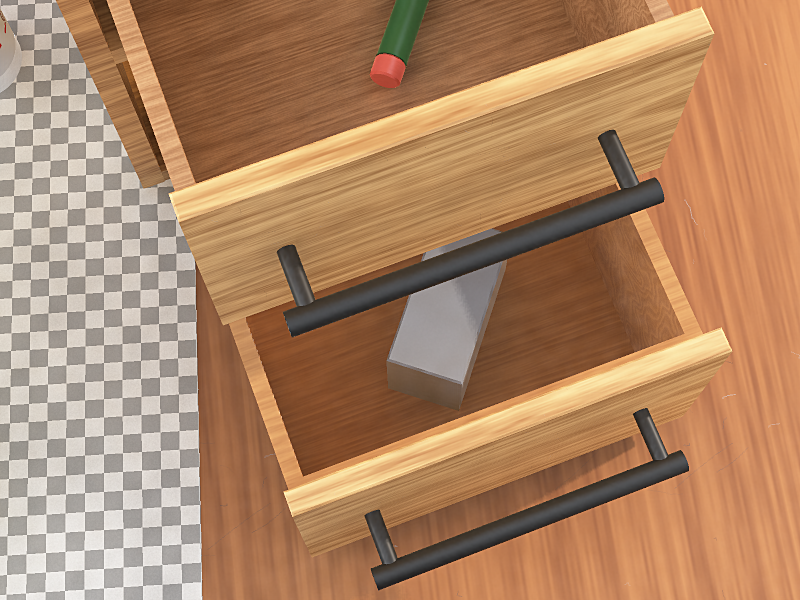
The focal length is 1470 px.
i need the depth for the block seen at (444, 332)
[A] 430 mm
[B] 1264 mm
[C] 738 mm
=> C
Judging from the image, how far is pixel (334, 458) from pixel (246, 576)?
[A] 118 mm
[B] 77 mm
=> B
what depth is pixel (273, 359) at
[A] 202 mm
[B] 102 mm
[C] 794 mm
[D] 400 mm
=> C
